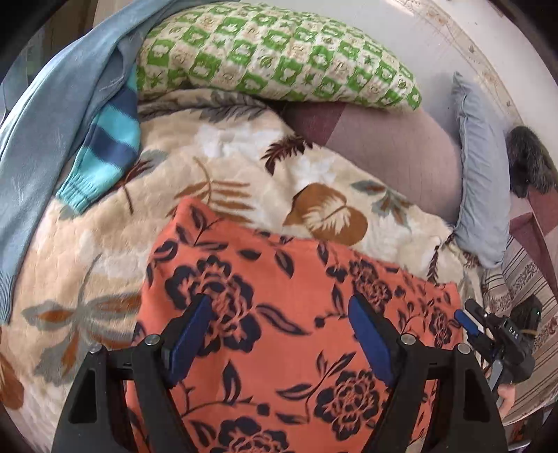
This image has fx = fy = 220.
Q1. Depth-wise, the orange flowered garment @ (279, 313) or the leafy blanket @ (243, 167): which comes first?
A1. the orange flowered garment

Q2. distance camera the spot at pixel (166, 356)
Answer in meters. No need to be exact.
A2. 0.06 m

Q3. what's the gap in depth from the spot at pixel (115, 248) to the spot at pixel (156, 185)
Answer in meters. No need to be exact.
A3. 0.04 m

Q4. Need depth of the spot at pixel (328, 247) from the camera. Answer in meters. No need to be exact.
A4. 0.23 m

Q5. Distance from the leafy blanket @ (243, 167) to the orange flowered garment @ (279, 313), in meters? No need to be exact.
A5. 0.20 m

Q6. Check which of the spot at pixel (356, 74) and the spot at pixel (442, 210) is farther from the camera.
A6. the spot at pixel (442, 210)

